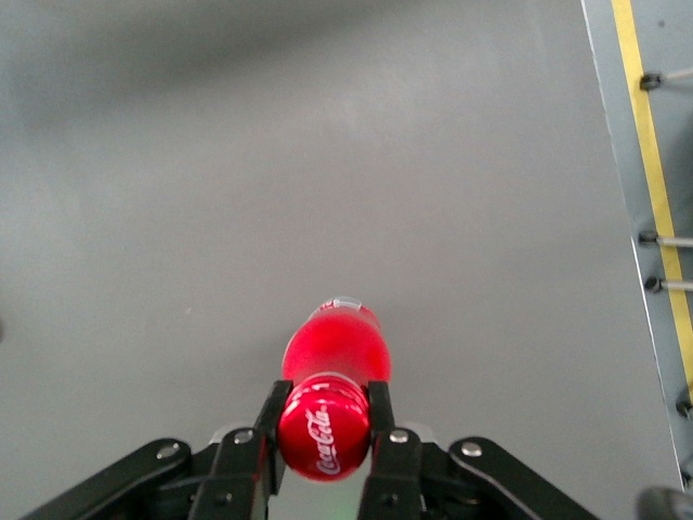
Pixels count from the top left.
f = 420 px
<question>How far away does the surface at x=237, y=278 sit from the point where this was shot, in centimeters? No need to be exact.</question>
<answer>60 cm.</answer>
<question>depth of the surface at x=463, y=452
Give it in centimeters. No need to be exact.</question>
<answer>10 cm.</answer>
<question>The surface at x=66, y=59 vs the surface at x=625, y=498, which is nearer the lens?</question>
<answer>The surface at x=66, y=59.</answer>
<question>I want to know how far the surface at x=483, y=83 is from the camera. Give it in centimeters. No need to be exact.</question>
<answer>57 cm.</answer>
